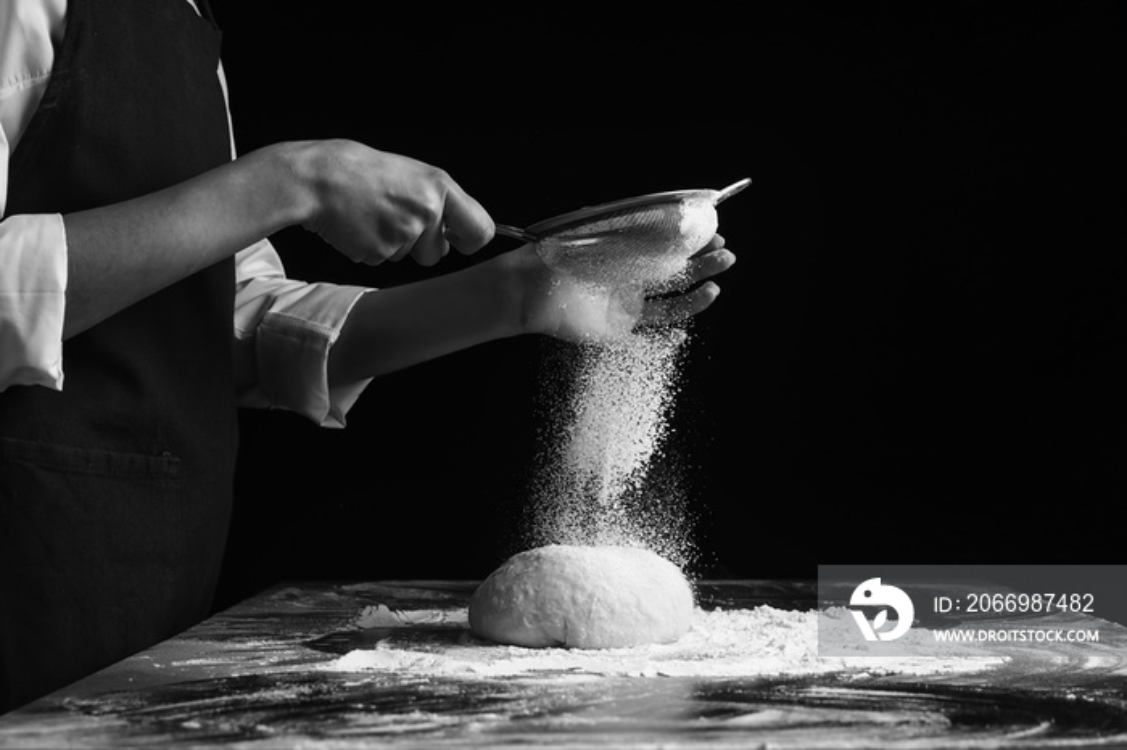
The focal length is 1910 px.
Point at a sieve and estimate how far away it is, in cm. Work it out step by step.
Position in the image: (628, 235)
Opposite edges: (499, 232), (751, 181)
Span in pixels = sqrt((751 - 499)^2 + (232 - 181)^2) = 257 px
True span ≈ 20.6 cm
Distance from the camera = focal length * true span / span in pixels = 1910 * 20.6 / 257 = 153.1 cm
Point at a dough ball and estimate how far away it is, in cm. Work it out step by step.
Position in the image: (583, 599)
Opposite edges: (470, 601), (691, 596)
Span in pixels = sqrt((691 - 470)^2 + (601 - 596)^2) = 221 px
True span ≈ 17.0 cm
Distance from the camera = focal length * true span / span in pixels = 1910 * 17.0 / 221 = 146.9 cm
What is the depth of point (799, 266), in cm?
210.1
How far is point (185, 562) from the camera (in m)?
1.547
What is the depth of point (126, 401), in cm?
148.5
